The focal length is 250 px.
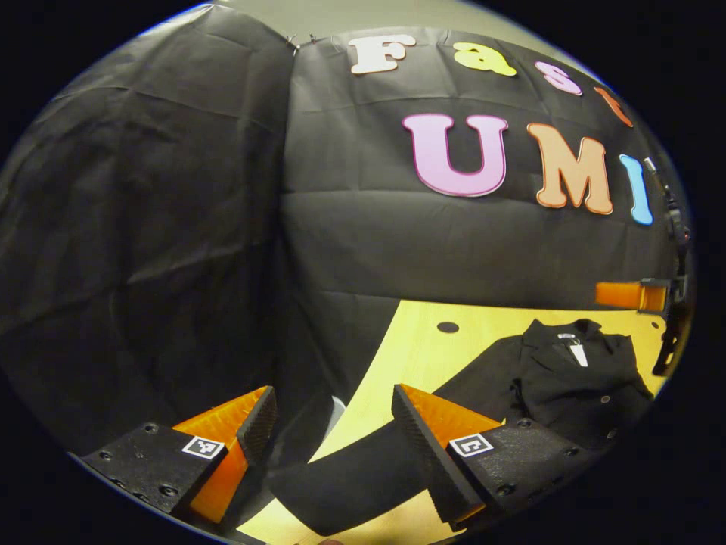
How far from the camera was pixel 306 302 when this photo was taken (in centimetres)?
99.6

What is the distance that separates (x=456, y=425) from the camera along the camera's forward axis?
0.09 meters

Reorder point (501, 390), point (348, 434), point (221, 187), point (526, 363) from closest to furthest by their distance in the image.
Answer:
point (348, 434) → point (501, 390) → point (526, 363) → point (221, 187)

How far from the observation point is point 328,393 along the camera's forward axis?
1.06m

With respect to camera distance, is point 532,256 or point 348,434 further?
point 532,256

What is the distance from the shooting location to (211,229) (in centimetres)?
48.0

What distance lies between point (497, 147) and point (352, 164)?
54.4cm

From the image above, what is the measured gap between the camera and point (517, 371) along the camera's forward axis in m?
0.37

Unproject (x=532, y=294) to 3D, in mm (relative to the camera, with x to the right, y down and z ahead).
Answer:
(639, 90, 728)

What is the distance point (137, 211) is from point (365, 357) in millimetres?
981

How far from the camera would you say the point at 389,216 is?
81.9cm

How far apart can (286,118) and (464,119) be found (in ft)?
2.37

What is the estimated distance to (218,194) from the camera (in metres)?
0.48

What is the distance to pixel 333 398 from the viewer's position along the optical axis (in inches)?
42.93

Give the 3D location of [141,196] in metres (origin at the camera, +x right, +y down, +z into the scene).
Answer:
(-0.394, -0.162, 0.270)

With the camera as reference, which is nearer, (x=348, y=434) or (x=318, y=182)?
(x=348, y=434)

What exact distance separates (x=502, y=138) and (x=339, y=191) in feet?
2.17

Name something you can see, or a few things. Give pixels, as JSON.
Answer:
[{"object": "black jacket", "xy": [569, 378]}]
